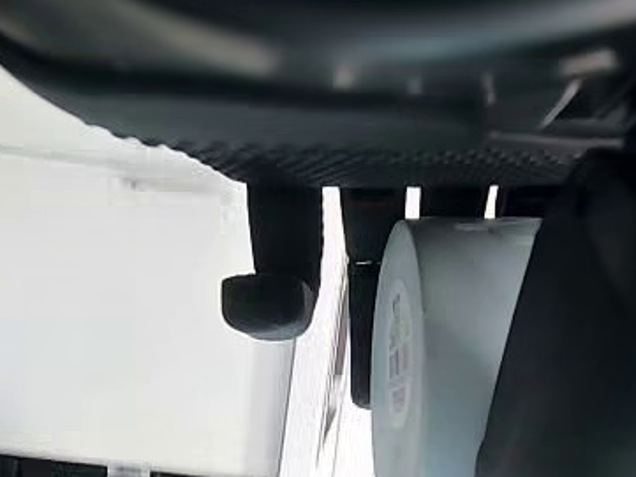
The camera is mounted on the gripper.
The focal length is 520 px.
What's the distance between the pale cup near (432,398) and the surface at (150,289)? -> The direct distance between the pale cup near (432,398) and the surface at (150,289) works out to 702 mm.
What's the distance between the surface at (256,175) and the surface at (517,416)? -> The direct distance between the surface at (256,175) and the surface at (517,416) works out to 59 mm.
What's the distance between the surface at (231,384) and the surface at (510,423)? -> The direct distance between the surface at (231,384) and the surface at (510,423) works out to 690 mm.
